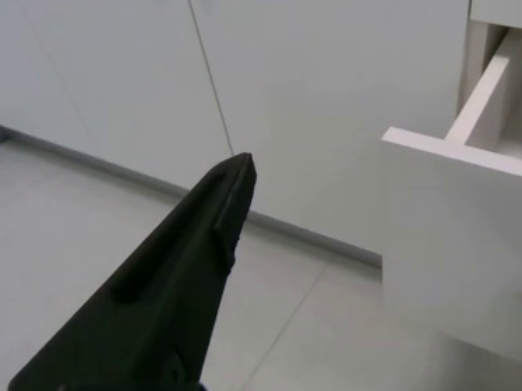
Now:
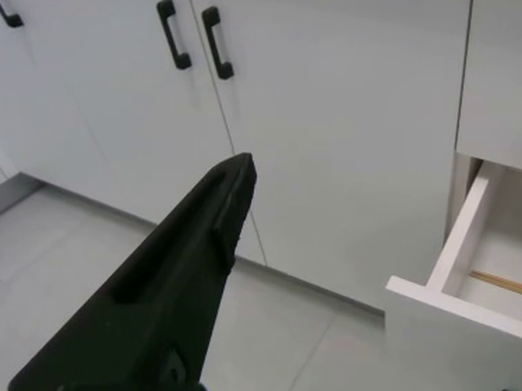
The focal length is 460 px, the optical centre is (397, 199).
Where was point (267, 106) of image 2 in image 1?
out of view
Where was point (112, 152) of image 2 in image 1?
[74, 80]
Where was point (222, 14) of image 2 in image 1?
out of view
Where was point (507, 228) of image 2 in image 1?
out of view
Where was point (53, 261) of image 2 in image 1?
[12, 214]
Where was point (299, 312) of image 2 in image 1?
[286, 266]
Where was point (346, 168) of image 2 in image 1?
[337, 63]
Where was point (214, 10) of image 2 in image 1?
out of view
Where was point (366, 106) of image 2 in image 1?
out of view
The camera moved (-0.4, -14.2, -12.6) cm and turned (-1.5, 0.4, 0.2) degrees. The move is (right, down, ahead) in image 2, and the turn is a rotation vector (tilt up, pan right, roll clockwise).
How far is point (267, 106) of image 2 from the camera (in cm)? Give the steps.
Same point in image 1: out of view, so can't triangulate
Depth ~ 69.5 cm
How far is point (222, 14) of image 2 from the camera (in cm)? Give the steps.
Same point in image 1: out of view, so can't triangulate
Depth ~ 62.4 cm
